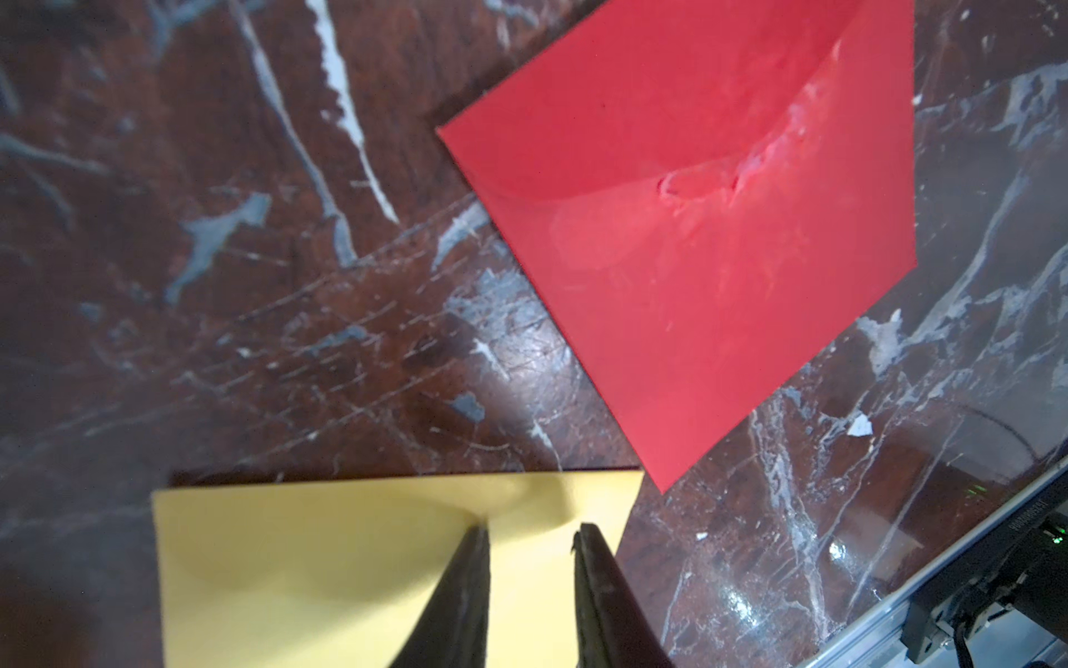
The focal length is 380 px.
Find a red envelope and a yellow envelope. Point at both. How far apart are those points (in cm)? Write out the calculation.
Red envelope: pixel (684, 163), depth ≈ 7.8 cm
Yellow envelope: pixel (302, 571), depth ≈ 8.3 cm
Offset across the image ≈ 11.7 cm
Depth offset = 8.3 − 7.8 = 0.5 cm
Distance = √(offset across the image² + depth offset²) = √(11.7² + 0.5²) = 11.7 cm
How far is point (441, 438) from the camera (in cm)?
8.5
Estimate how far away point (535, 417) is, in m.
0.09
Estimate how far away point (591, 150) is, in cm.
7.1
